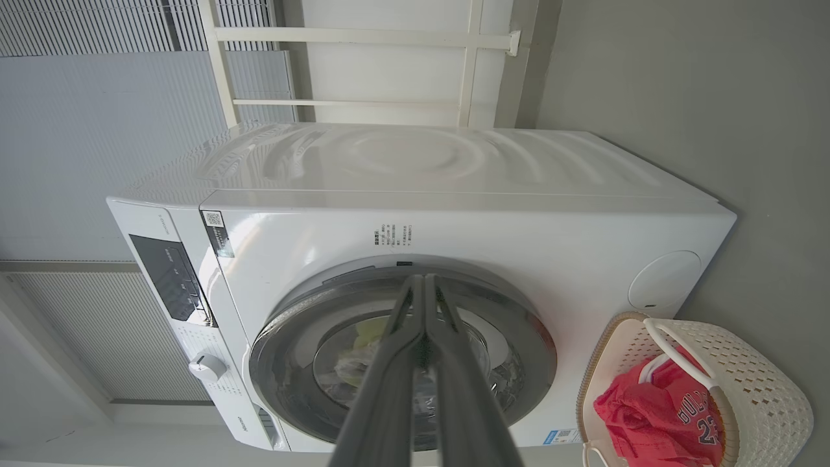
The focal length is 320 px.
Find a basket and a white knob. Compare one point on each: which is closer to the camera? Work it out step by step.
Basket: at (762, 404), depth ≈ 29.1 cm
White knob: at (205, 365), depth ≈ 49.0 cm
Comparison: 29.1 < 49.0
Closer: basket
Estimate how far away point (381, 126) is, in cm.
65.4
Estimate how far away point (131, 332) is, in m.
1.374
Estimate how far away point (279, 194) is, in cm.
38.6
